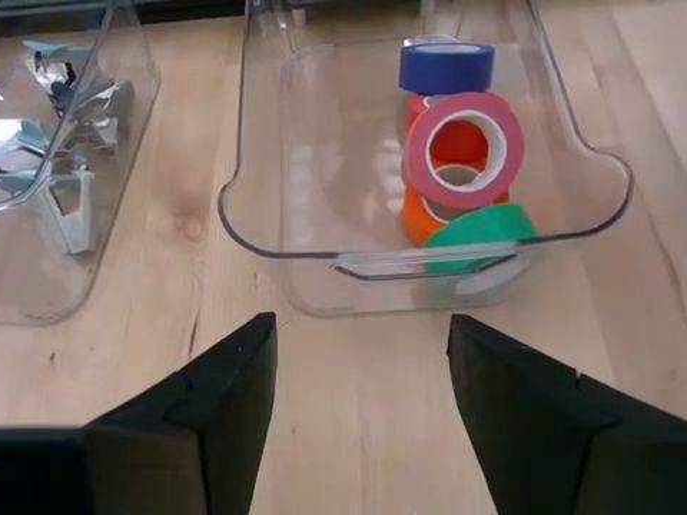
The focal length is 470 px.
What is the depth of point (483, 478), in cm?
23.5
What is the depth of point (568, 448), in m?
0.063
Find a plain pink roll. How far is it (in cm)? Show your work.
Location: (478, 108)
Endpoints: (404, 150), (524, 150)
Size in pixels = 524 - 404 = 120 px
Real size ≈ 6.3 cm
Distance from the camera = focal length · real size / size in pixels = 470 · 6.3 / 120 = 24.7 cm
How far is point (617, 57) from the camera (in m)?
0.347
